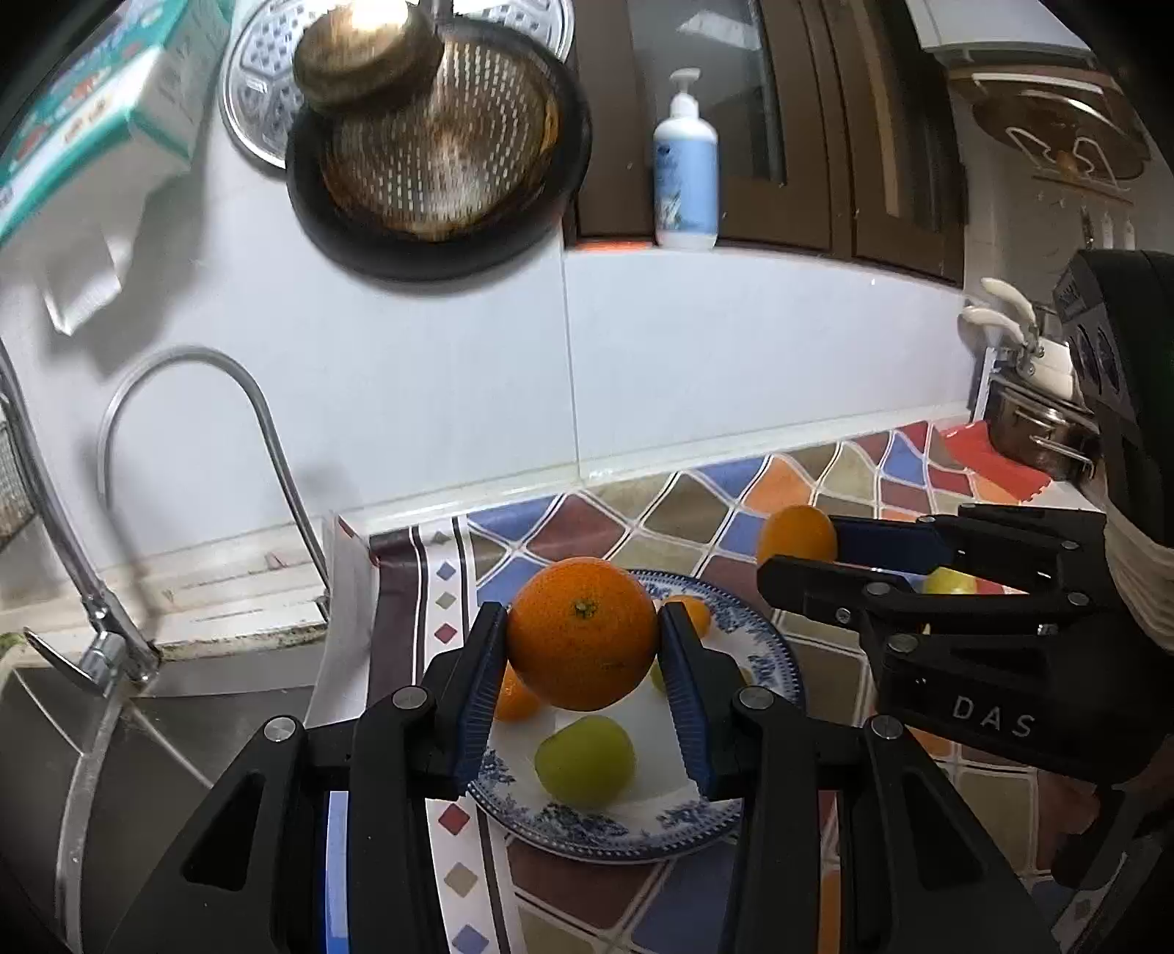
If both were the same real size, which would look bigger in the photo: the strainer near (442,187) or the large orange near (580,634)? Answer: the large orange
Considering only the strainer and the large orange near (580,634), is the strainer in the background or the foreground? Answer: the background
